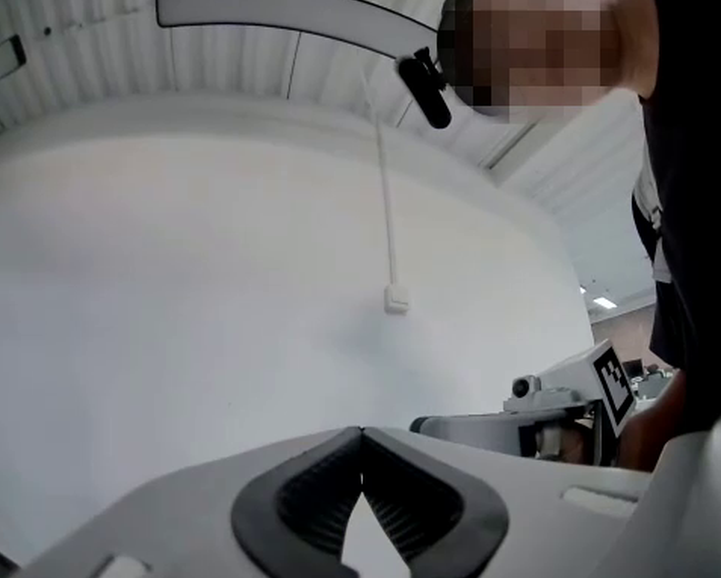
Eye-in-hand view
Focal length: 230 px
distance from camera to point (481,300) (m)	1.060
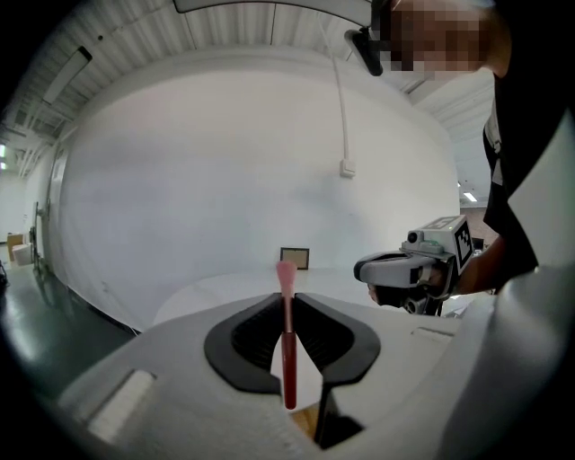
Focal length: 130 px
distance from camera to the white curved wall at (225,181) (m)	0.654
